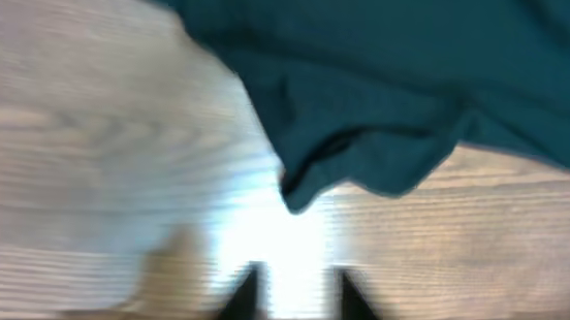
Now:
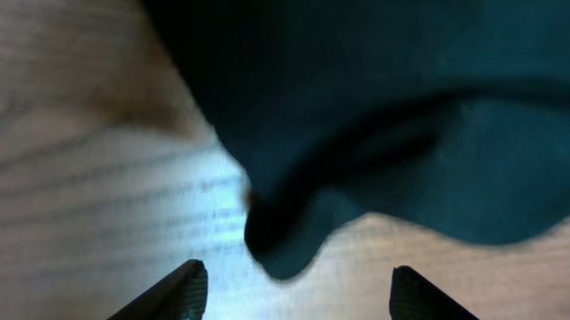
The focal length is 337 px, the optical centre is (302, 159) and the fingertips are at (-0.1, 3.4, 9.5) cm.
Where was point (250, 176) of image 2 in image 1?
[284, 163]
